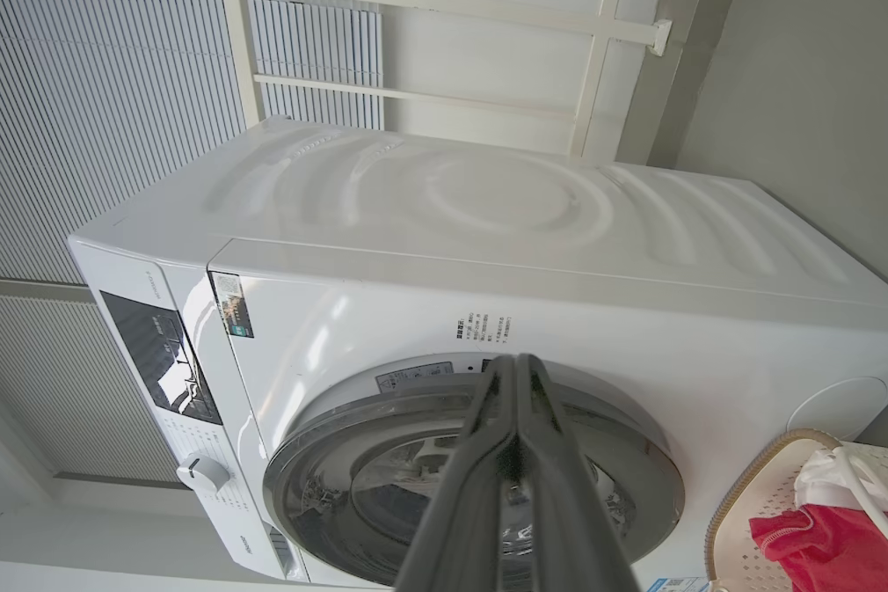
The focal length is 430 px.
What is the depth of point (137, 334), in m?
0.421
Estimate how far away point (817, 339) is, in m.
0.400
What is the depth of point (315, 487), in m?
0.497
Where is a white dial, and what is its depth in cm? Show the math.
Pixel: (204, 475)
Edge pixels: (181, 462), (221, 486)
Span in pixels = sqrt((221 - 181)^2 + (486 - 462)^2) = 47 px
True span ≈ 5.6 cm
Distance from the camera = focal length * true span / span in pixels = 430 * 5.6 / 47 = 51.2 cm
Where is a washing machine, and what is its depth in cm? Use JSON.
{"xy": [321, 274], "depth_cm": 37.4}
